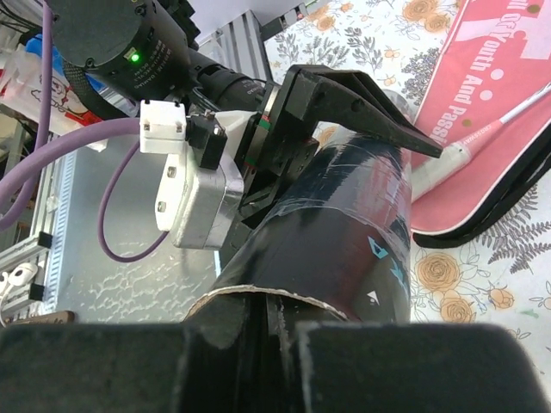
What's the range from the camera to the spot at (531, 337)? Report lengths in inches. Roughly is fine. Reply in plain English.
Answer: The depth of the spot at (531, 337) is 12 inches.
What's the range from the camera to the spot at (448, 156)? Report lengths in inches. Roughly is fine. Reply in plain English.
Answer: The depth of the spot at (448, 156) is 15 inches.
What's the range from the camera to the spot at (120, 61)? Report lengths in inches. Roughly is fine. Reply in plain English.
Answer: The depth of the spot at (120, 61) is 7 inches.
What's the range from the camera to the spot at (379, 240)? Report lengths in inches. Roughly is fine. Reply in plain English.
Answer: The depth of the spot at (379, 240) is 5 inches.
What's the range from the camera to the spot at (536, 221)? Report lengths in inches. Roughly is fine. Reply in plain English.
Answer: The depth of the spot at (536, 221) is 14 inches.
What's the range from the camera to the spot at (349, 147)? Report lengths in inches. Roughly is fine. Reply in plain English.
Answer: The depth of the spot at (349, 147) is 8 inches.
